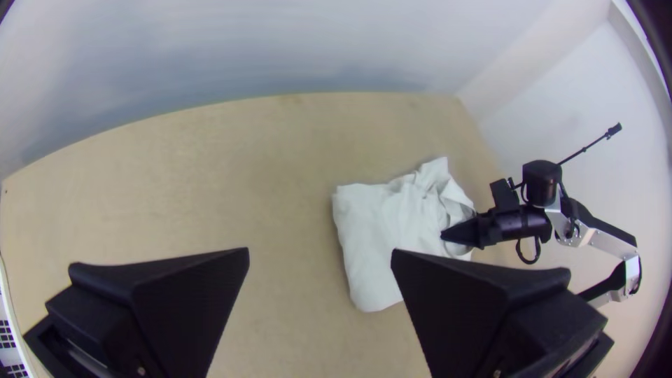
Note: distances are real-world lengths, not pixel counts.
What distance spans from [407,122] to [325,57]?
238 millimetres

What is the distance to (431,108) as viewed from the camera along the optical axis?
1.822ft

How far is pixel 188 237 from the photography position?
0.830 ft

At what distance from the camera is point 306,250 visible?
30.2 cm

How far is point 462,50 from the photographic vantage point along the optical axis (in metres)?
0.605

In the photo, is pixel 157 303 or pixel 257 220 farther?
pixel 257 220

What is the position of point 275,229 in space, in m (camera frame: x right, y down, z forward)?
(-0.055, 0.045, 0.298)

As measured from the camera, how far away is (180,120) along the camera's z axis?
0.986 ft

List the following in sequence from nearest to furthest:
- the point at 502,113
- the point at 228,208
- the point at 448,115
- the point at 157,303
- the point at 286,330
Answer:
the point at 157,303 < the point at 286,330 < the point at 228,208 < the point at 448,115 < the point at 502,113

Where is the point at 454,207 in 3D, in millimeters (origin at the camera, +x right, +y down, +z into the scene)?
(226, 23, 358)

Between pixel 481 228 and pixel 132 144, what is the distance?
51.9cm

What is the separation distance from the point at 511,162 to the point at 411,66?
1528mm

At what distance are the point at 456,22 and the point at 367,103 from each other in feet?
1.369

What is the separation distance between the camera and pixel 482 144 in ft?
2.022

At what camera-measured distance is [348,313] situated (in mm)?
290

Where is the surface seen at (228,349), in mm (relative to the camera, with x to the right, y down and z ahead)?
(-104, 179, 221)

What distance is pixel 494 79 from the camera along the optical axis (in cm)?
91.0

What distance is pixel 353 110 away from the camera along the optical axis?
0.432m

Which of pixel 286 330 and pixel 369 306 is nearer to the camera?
pixel 286 330

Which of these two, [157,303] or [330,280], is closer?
[157,303]

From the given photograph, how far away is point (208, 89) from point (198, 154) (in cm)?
22.6

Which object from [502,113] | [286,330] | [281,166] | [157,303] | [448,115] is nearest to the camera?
[157,303]

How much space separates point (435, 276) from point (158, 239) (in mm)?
283
